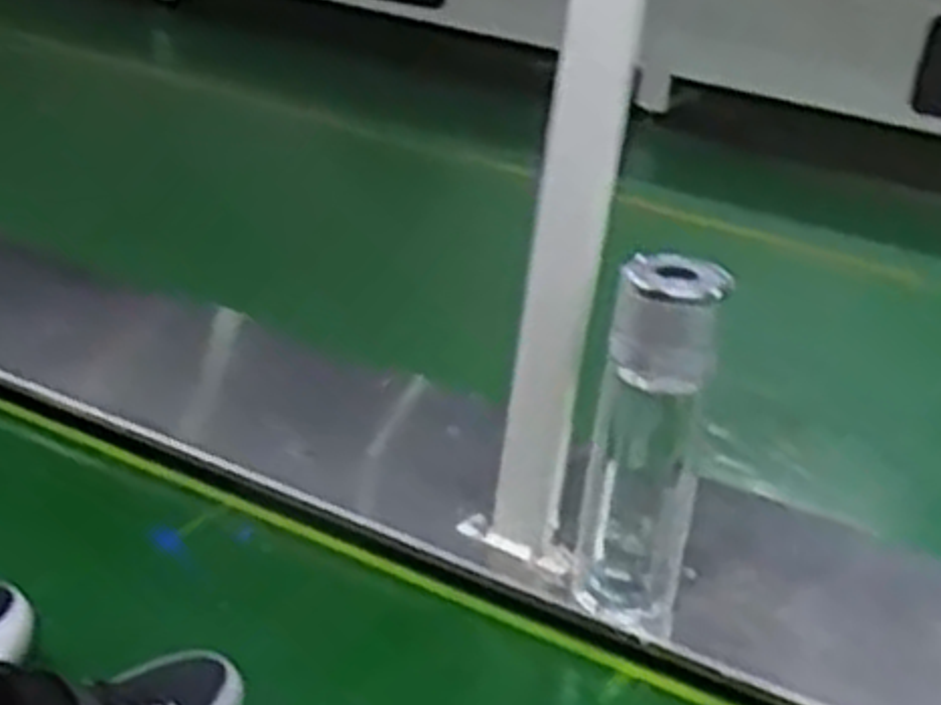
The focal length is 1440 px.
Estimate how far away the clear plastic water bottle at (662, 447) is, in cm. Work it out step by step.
Edge pixels: (680, 254), (614, 624)
True size ≈ 24.5 cm
Size in pixels = √((680 - 614)² + (624 - 254)²) = 376 px
Distance from the camera = focal length × true size / size in pixels = 1440 × 24.5 / 376 = 93.8 cm
